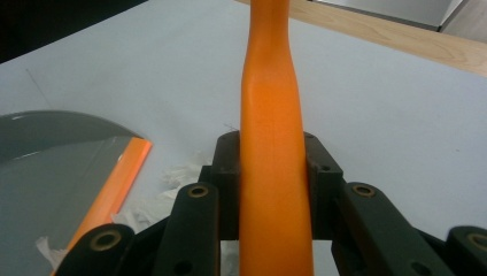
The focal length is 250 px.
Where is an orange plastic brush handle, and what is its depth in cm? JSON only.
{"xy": [276, 247], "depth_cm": 7.2}
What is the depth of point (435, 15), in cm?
131.7
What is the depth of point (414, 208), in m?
0.16
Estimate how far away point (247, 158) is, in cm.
8.5
